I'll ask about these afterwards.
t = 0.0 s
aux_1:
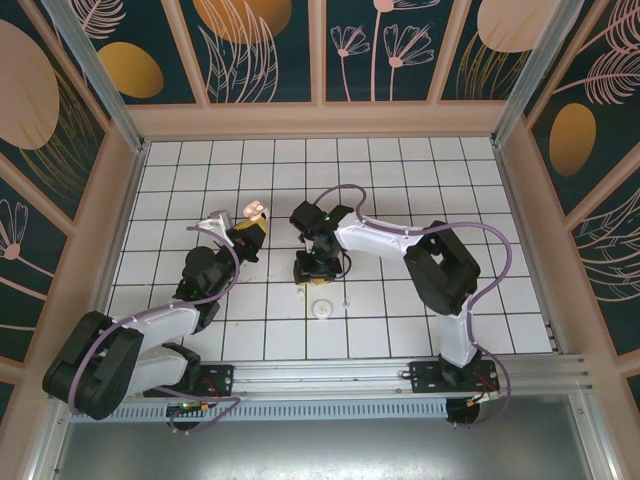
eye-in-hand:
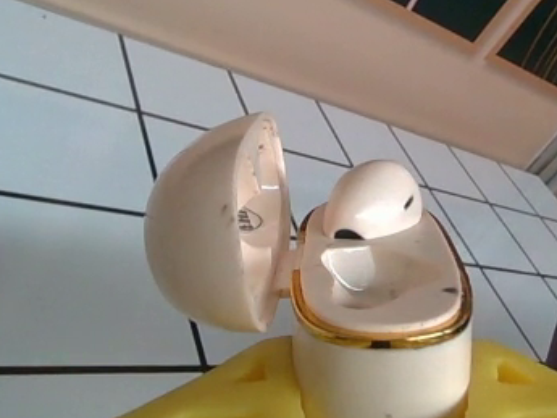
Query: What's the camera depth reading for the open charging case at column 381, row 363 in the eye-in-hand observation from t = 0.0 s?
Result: About 68 millimetres.
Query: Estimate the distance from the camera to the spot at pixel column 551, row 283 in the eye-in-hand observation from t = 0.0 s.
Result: About 615 millimetres.
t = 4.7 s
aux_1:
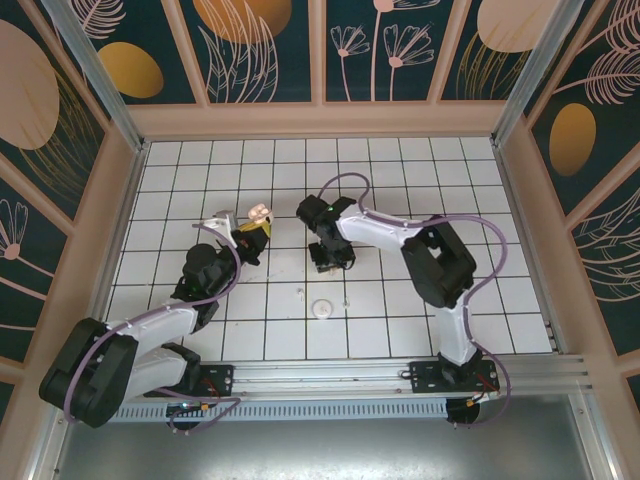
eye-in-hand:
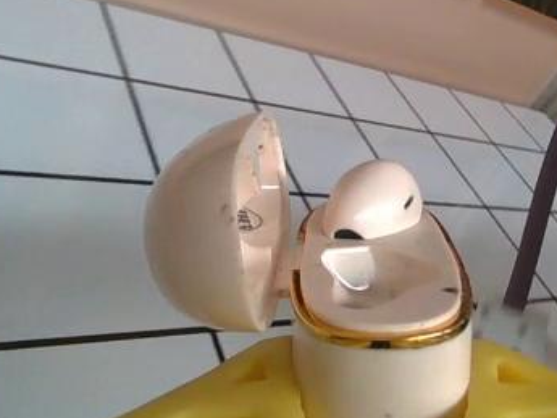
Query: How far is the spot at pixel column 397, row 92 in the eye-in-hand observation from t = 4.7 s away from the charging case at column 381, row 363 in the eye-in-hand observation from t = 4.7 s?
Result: About 598 millimetres.
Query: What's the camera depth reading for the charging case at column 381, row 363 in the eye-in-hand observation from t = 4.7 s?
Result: About 68 millimetres.
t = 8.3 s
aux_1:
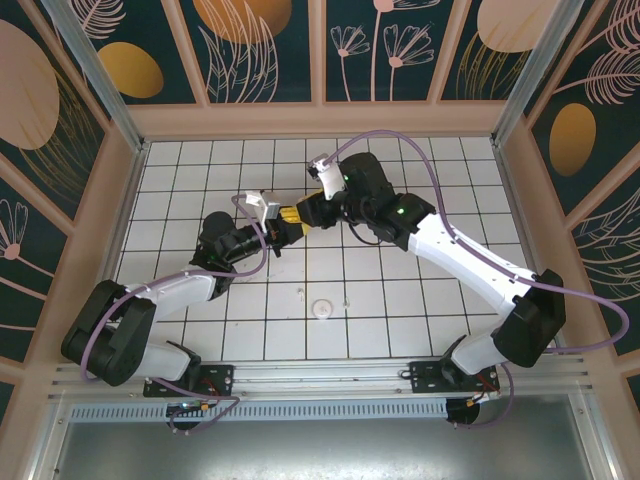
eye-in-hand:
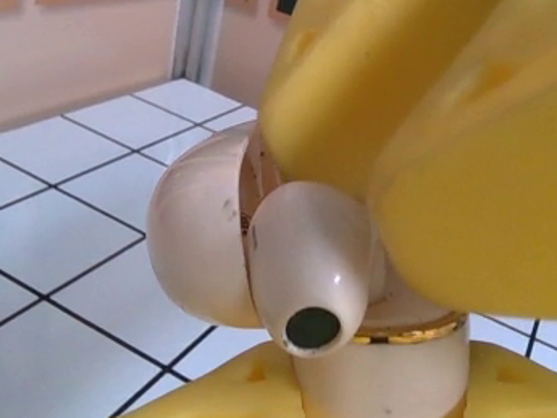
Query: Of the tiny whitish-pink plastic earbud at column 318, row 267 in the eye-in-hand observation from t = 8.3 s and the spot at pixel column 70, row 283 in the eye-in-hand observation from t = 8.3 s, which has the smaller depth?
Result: The tiny whitish-pink plastic earbud at column 318, row 267 in the eye-in-hand observation from t = 8.3 s.
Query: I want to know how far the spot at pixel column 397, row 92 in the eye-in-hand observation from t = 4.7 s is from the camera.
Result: About 640 millimetres.
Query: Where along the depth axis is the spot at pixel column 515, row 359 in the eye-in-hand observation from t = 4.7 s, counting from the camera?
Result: About 80 millimetres.
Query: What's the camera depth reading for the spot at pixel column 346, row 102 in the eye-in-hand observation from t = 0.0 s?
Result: About 699 millimetres.
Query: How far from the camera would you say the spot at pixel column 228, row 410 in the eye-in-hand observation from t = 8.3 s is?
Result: About 73 millimetres.
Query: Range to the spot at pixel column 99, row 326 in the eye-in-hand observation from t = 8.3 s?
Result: About 433 millimetres.
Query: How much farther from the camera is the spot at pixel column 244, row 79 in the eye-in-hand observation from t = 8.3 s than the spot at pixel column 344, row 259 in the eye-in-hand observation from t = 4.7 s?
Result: 779 millimetres.
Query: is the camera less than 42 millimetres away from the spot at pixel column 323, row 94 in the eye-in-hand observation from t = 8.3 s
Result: No.
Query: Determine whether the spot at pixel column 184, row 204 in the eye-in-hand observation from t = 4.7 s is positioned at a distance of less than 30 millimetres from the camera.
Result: No.
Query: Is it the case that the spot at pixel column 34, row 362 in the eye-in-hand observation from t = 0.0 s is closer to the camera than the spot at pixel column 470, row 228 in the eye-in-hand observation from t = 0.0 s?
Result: Yes.
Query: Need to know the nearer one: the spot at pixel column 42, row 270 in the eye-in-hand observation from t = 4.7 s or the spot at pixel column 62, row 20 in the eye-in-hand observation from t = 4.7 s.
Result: The spot at pixel column 42, row 270 in the eye-in-hand observation from t = 4.7 s.
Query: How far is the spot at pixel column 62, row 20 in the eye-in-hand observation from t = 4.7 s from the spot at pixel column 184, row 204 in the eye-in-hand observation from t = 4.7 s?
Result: About 431 millimetres.
